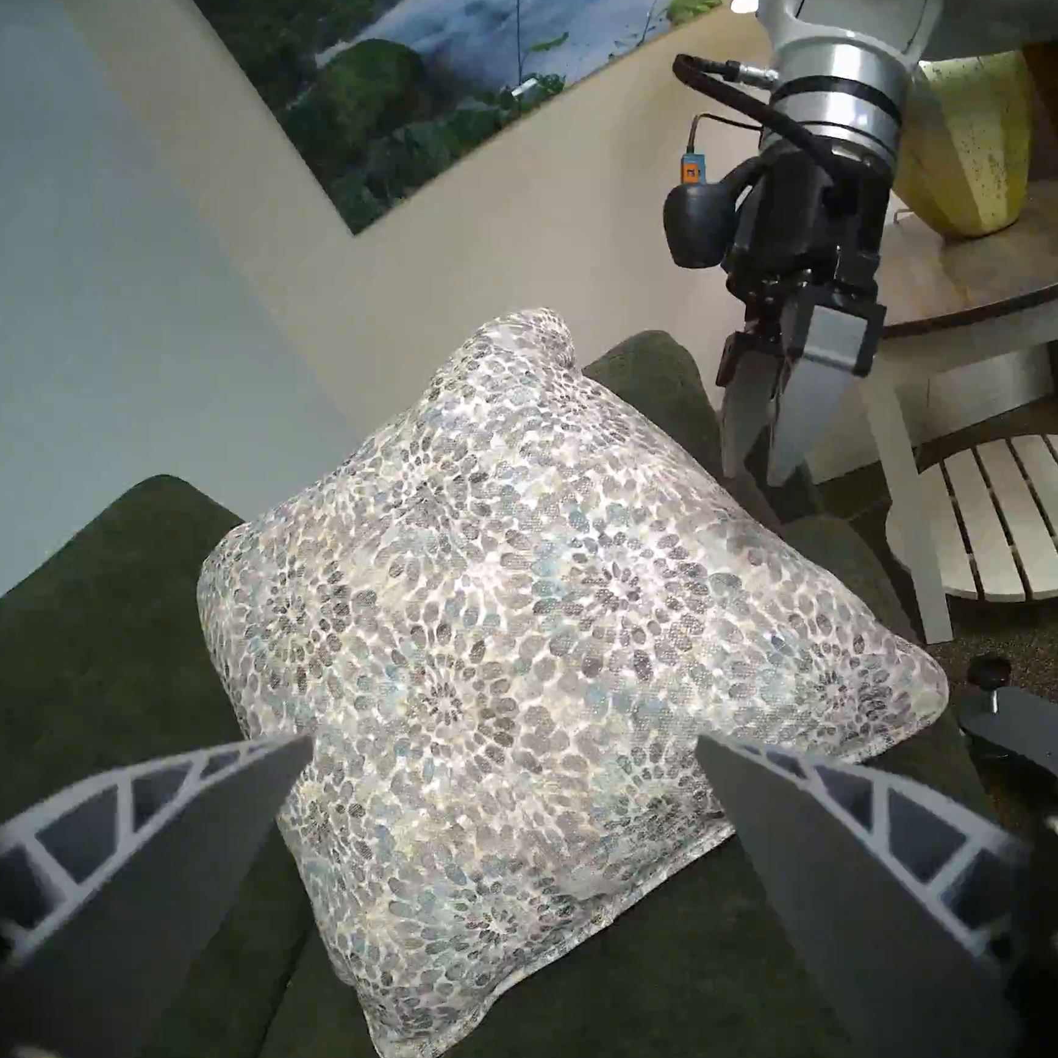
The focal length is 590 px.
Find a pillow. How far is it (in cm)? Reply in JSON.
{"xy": [481, 651], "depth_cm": 34.3}
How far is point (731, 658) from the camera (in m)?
0.32
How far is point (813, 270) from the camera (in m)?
0.26
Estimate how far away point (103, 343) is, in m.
1.08
